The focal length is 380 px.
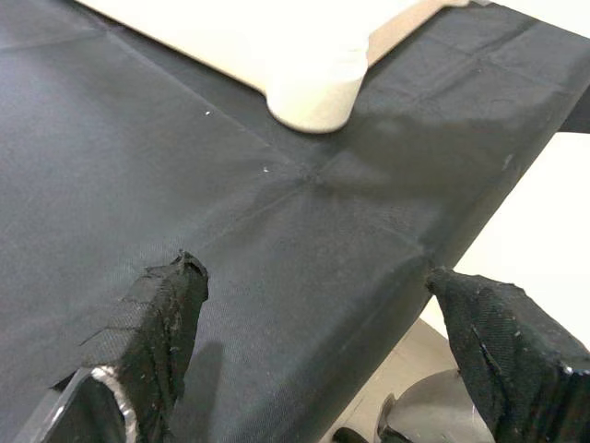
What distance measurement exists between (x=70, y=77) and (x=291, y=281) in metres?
0.213

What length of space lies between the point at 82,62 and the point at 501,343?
30.8cm

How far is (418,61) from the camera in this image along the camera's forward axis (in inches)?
13.25

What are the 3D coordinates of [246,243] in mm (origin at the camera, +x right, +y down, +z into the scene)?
(-26, 11, 187)

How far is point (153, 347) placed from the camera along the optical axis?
2.78 inches

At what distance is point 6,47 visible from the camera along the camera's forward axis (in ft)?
0.864

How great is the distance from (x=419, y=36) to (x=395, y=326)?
314 mm

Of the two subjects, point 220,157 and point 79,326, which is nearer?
point 79,326

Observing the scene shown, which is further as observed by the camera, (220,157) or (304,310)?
(220,157)

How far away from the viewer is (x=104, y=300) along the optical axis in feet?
0.516

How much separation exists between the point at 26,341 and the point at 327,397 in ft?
0.394

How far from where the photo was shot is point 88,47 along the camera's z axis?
0.278 m

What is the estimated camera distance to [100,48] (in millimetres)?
279

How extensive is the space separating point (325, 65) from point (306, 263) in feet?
0.369

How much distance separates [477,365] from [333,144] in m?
0.184

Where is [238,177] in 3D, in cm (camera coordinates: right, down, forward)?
(-3.5, -2.5, 21.4)

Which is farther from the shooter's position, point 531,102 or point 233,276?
point 531,102

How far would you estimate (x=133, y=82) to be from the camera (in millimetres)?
258

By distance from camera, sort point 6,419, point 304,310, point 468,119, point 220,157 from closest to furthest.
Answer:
point 6,419 → point 304,310 → point 220,157 → point 468,119

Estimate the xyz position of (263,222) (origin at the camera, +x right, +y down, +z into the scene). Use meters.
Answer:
(-0.019, 0.001, 0.197)

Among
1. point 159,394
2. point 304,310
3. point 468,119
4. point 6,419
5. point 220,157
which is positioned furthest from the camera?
point 468,119

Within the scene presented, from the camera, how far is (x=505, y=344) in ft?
0.240

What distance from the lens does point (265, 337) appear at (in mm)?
159
